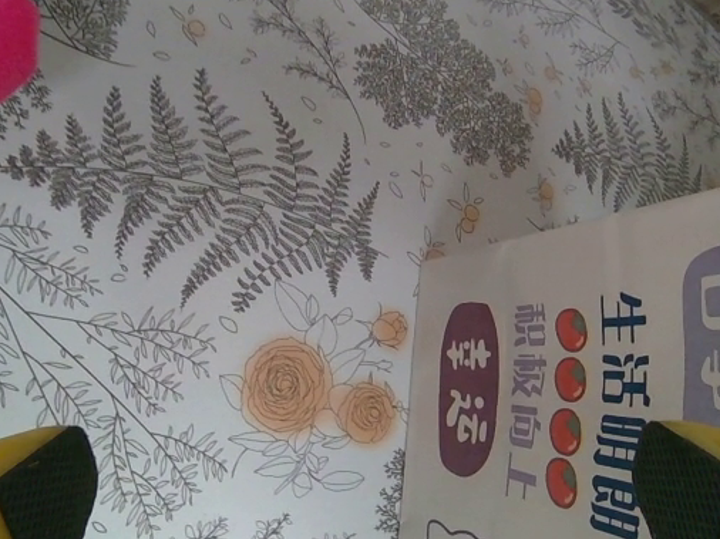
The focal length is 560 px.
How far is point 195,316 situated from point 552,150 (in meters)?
0.236

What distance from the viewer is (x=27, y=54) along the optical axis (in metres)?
0.154

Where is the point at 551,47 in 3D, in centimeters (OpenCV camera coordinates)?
(12.3, -14.3, 35.1)

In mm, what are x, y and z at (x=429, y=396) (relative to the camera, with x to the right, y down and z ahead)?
(31, 57, 254)

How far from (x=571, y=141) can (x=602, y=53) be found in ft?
0.270

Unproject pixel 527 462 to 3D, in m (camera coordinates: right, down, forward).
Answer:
(0.059, 0.068, 0.199)

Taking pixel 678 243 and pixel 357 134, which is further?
pixel 357 134

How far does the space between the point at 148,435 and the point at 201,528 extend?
0.041 metres

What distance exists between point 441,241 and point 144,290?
5.80 inches

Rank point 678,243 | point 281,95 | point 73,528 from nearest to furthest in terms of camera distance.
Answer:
point 73,528 < point 678,243 < point 281,95

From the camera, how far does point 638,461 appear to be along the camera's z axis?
0.096 m

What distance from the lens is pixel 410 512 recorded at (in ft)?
0.822

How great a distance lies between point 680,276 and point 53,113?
0.223 meters

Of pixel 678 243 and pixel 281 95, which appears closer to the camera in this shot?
pixel 678 243

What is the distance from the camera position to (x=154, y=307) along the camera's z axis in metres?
0.215

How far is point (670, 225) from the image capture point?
16.6cm

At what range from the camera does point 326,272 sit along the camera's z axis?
0.253 metres

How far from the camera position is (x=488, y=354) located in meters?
0.227

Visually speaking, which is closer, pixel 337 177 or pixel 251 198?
pixel 251 198

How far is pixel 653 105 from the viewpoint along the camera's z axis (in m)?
0.397

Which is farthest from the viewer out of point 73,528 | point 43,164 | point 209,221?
point 209,221

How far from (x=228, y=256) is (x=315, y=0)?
13.7 cm

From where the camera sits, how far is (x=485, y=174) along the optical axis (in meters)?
0.308
